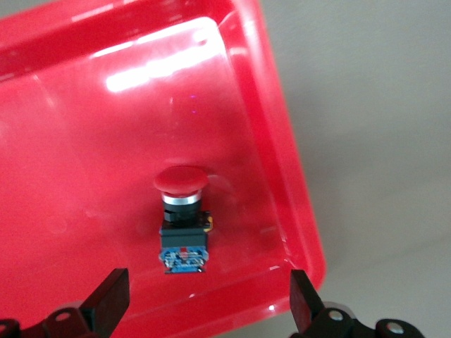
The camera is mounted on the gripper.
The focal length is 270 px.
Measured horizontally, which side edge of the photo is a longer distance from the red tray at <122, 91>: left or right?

right

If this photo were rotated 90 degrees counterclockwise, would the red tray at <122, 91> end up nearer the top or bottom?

bottom

